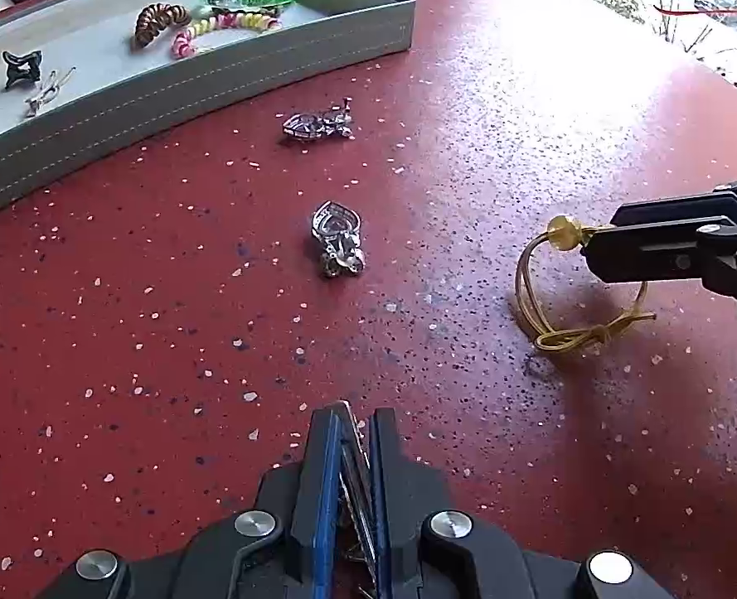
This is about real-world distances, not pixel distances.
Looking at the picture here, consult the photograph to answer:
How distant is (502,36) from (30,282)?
359 millimetres

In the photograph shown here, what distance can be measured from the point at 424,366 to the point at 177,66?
0.179m

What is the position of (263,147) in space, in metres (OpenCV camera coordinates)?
(-0.050, -0.072, 0.233)

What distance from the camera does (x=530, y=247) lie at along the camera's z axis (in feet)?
0.646

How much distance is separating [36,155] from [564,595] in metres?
0.248

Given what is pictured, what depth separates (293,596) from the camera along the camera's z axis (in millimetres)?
66

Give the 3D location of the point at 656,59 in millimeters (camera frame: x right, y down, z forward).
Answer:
(266, -219, 379)

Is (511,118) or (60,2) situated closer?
(511,118)

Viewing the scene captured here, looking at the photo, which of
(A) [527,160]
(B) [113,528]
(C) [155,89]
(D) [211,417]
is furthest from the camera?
(A) [527,160]

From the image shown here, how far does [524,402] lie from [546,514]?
0.038 meters

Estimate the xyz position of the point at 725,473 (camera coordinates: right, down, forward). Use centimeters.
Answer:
(13.0, 6.3, 14.5)

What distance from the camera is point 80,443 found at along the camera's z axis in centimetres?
13.7

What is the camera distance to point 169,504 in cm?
13.0

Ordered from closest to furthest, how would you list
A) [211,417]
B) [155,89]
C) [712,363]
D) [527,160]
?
[211,417]
[712,363]
[155,89]
[527,160]

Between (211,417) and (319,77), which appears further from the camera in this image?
(319,77)

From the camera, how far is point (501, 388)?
0.533 ft

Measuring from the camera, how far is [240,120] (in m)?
0.246

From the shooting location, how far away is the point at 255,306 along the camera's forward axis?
0.175m

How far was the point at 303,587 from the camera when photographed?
0.223ft

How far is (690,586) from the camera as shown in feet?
0.393

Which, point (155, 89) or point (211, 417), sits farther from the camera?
point (155, 89)

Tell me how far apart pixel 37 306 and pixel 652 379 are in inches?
9.17

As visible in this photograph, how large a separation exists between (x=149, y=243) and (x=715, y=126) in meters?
0.389
